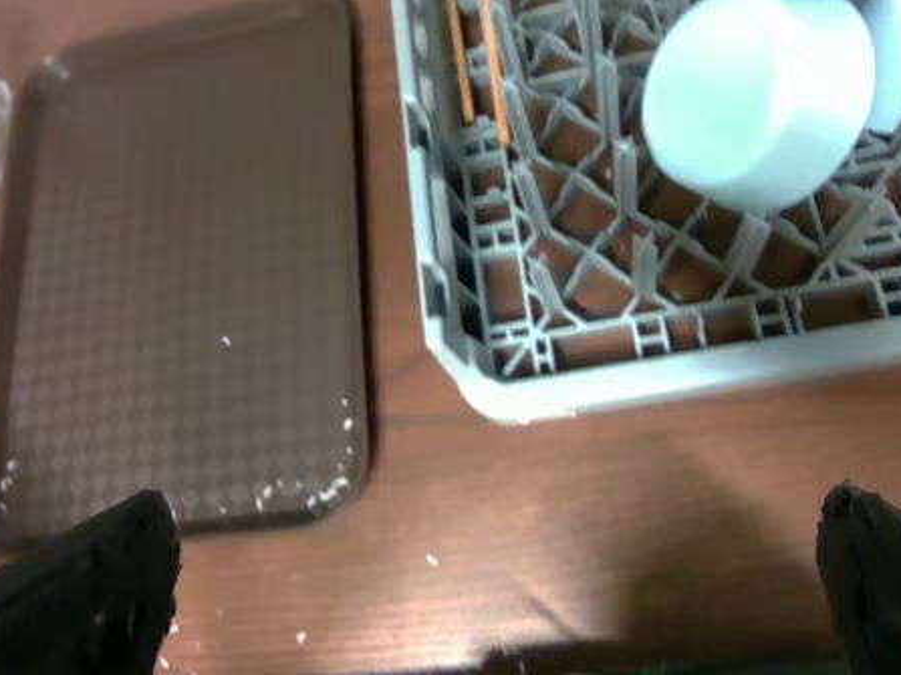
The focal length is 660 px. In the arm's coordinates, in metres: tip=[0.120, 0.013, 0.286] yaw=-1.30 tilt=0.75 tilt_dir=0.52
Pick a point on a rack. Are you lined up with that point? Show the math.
Rack: at (652, 333)
Where the gripper would land if lowered straight down: (601, 519)
Gap right in the image ~ 0.034 m
Gap up in the image ~ 0.105 m
Image right, in the arm's axes = (cos(yaw), sin(yaw)) = (cos(-1.30), sin(-1.30)) = (0.267, -0.964)
Image up, in the arm's axes = (-sin(yaw), cos(yaw)) = (0.964, 0.267)
Move = gap right * image right + gap up * image up = 0.034 * (0.267, -0.964) + 0.105 * (0.964, 0.267) = (0.110, -0.005) m
Target = tip + move = (0.120, 0.013) + (0.110, -0.005) = (0.230, 0.008) m
Distance to move = sqrt(0.110**2 + (-0.005)**2) = 0.110 m
Lined up (within 0.02 m)? 0.110 >= 0.02, so no
